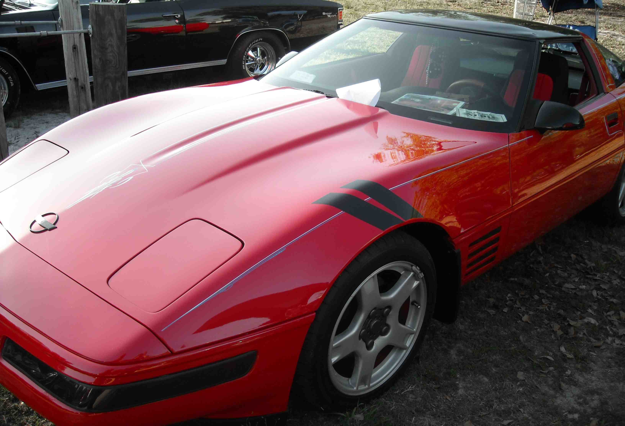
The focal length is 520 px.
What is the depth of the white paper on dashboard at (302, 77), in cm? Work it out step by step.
Opposite edges: (291, 74), (313, 80)
Real size: about 13.3 cm
Size in pixels = sqrt((313 - 291)^2 + (80 - 74)^2) = 23 px
Distance from the camera = focal length * real size / size in pixels = 520 * 13.3 / 23 = 300.7 cm
